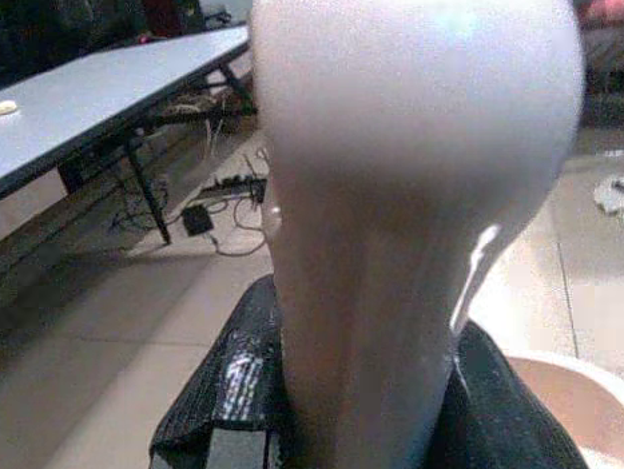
- Find the depth of the spot at (609, 401). Answer in centimetres.
- Around 44.3 centimeters
- Find the depth of the spot at (58, 154). Answer in centimetres.
- Around 73.2 centimeters
- Find the depth of the spot at (471, 414). Answer in centimetres.
- Around 6.1 centimeters
- Find the depth of the spot at (576, 341). Answer in centimetres.
- Around 108.6 centimeters
- Find the depth of the spot at (16, 166). Answer in centimetres.
- Around 67.8 centimeters
- Find the depth of the spot at (353, 446). Answer in centimetres.
- Around 6.3 centimeters
- How far is the spot at (230, 377) from where the picture was taken? Answer in centimetres.
- Around 6.3 centimeters
- What distance is there between the spot at (353, 446) and the spot at (576, 341)? Answer in centimetres.
- Around 116.6 centimeters
